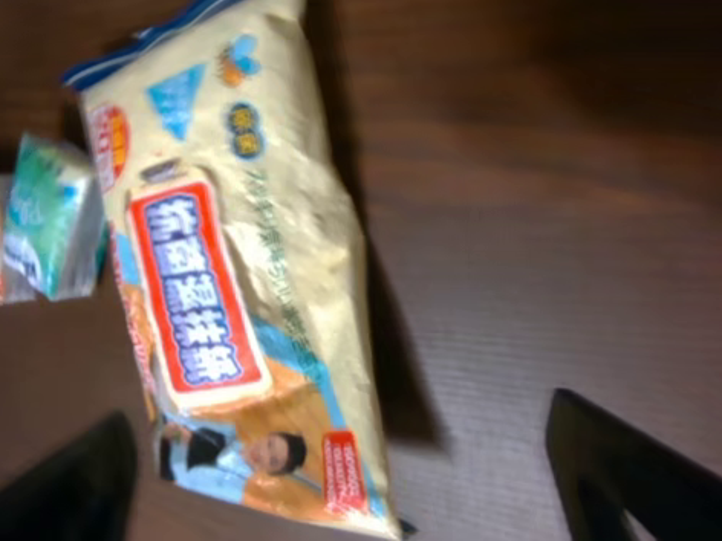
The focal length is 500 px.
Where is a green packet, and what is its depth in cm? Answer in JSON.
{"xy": [52, 225], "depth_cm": 24.3}
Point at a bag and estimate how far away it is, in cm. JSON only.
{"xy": [236, 245], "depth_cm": 19.6}
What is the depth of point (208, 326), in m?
0.203
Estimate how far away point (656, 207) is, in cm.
16.1
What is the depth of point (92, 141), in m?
0.219
